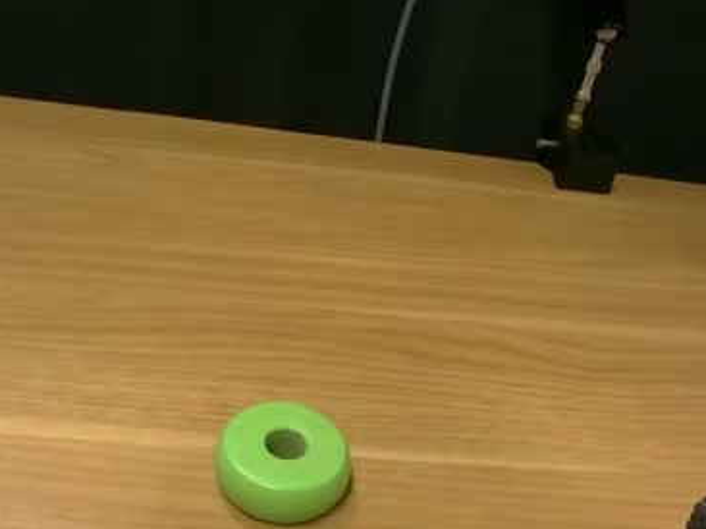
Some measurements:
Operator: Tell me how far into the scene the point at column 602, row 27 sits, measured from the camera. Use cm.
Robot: About 59.5cm.
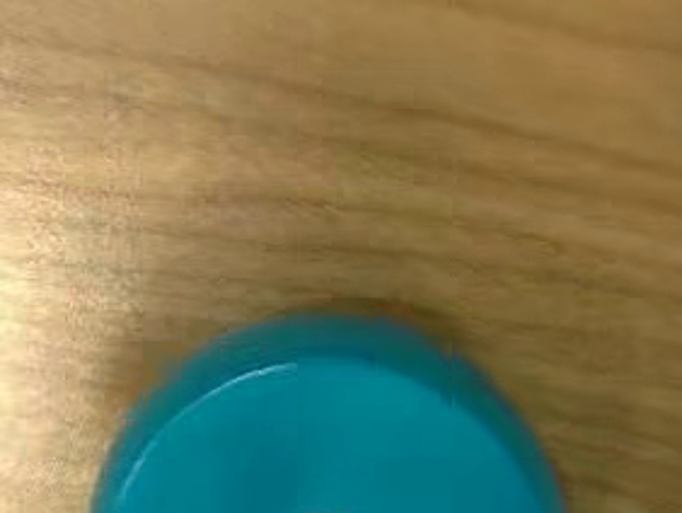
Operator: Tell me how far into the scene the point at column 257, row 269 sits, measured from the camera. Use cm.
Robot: About 13.5cm.
